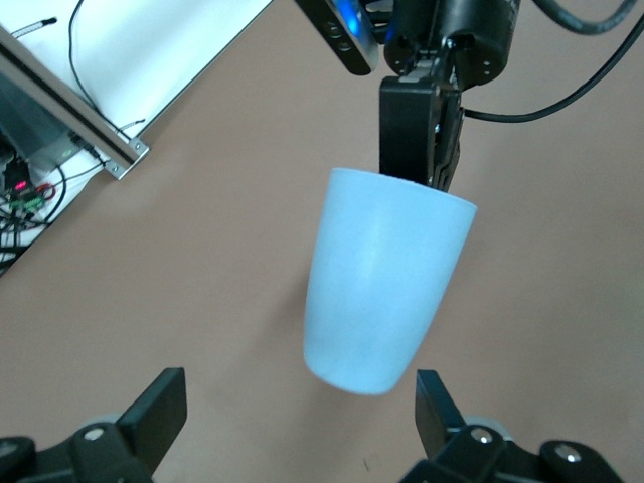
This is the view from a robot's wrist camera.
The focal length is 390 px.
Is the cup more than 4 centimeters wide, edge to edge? Yep
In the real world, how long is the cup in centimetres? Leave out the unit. 13.5
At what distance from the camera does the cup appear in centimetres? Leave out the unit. 22.9
